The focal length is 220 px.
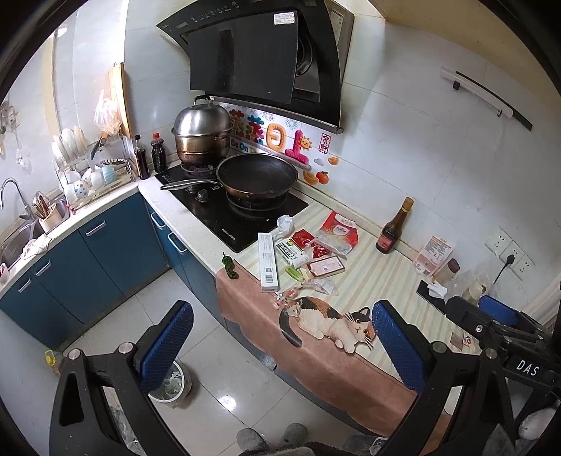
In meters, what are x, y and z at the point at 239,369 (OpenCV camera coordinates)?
(-0.254, 0.784, 1.093)

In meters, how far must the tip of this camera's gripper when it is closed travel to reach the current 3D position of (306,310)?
0.49

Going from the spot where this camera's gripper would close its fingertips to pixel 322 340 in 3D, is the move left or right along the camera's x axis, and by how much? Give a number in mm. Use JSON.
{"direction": "right", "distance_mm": 108}

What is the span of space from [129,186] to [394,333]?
124.2 cm

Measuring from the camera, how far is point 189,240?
2.359ft

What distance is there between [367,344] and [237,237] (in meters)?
0.55

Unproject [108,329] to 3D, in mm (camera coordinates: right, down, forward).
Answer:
(-1250, 653, 1060)

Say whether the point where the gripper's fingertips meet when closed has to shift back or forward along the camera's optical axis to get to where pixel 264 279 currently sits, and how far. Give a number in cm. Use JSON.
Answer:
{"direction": "forward", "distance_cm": 47.7}

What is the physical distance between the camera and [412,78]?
440 mm

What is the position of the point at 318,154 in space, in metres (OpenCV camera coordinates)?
(0.155, -0.355, 0.852)

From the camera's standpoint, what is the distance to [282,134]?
91.8cm

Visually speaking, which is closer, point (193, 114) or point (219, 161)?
point (193, 114)

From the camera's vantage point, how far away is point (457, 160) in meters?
0.49

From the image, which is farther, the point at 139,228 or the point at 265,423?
the point at 139,228

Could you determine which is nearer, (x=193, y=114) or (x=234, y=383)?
(x=193, y=114)

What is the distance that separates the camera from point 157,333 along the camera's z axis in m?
0.07

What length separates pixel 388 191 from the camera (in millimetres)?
732

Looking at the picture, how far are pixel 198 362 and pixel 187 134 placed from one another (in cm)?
124.7

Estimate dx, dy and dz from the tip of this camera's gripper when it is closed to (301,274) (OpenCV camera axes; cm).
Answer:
(6.0, 7.9, 53.3)

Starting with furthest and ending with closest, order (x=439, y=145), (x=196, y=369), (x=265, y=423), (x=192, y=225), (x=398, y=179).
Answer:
(x=196, y=369), (x=265, y=423), (x=192, y=225), (x=398, y=179), (x=439, y=145)

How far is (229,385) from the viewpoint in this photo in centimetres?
101.4

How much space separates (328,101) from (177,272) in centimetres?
132.9

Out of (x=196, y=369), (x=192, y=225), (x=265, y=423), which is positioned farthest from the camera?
(x=196, y=369)

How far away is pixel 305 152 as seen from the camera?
34.96 inches

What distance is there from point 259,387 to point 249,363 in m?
0.16

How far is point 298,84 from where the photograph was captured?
2.072 ft

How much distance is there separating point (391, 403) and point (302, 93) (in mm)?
1024
